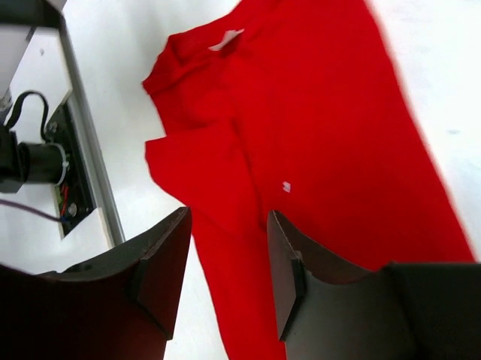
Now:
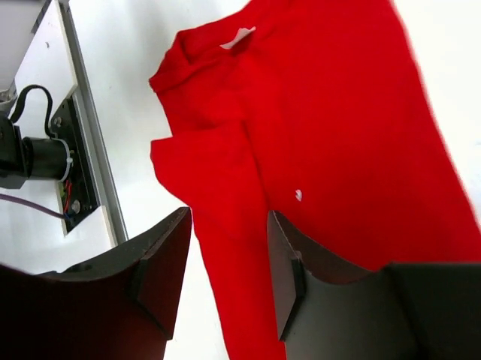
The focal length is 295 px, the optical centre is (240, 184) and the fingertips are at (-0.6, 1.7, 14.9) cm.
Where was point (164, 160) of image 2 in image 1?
[158, 159]
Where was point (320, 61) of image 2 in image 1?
[304, 60]
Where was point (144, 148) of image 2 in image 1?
[139, 150]
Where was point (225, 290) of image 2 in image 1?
[222, 288]
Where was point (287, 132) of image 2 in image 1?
[275, 128]
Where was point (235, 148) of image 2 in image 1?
[226, 145]
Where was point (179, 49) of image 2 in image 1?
[171, 52]
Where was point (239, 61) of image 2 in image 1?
[228, 62]
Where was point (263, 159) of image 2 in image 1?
[253, 154]
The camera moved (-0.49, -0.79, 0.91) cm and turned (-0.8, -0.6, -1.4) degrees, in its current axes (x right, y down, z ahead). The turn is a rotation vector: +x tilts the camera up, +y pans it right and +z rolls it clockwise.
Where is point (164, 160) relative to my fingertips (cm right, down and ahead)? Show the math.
Same point in image 1: (158, 159)
Lens distortion: small
With the camera's turn undone = (158, 159) rotated by (0.8, 0.6, 1.4) degrees = (162, 153)
Shift in y = 153 - 160 = -7 px, too small to triangulate
Depth ≈ 32.1 cm
Right of the camera = (x - centre x) * depth / focal length = (164 - 240) * 32.1 / 295 = -8.3 cm
Down from the camera = (y - centre y) * depth / focal length = (160 - 184) * 32.1 / 295 = -2.6 cm
From the fingertips = (right, down, depth) - fingertips = (-8.3, -2.6, 32.1) - (-0.6, 1.7, 14.9) = (-7.7, -4.3, 17.2) cm
Between the fingers? no
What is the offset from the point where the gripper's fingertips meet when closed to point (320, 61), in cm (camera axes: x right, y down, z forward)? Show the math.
Same point in image 1: (304, 60)
Lens distortion: small
With the camera's turn undone = (304, 60) rotated by (0.8, 0.6, 1.4) degrees = (311, 56)
Shift in x = 311 - 320 = -9 px, too small to triangulate
Depth ≈ 22.1 cm
Right of the camera = (x - centre x) * depth / focal length = (320 - 240) * 22.1 / 295 = 6.0 cm
Down from the camera = (y - centre y) * depth / focal length = (61 - 184) * 22.1 / 295 = -9.2 cm
From the fingertips = (right, down, depth) - fingertips = (6.0, -9.2, 22.1) - (-0.6, 1.7, 14.9) = (6.6, -10.9, 7.2) cm
Between the fingers? no
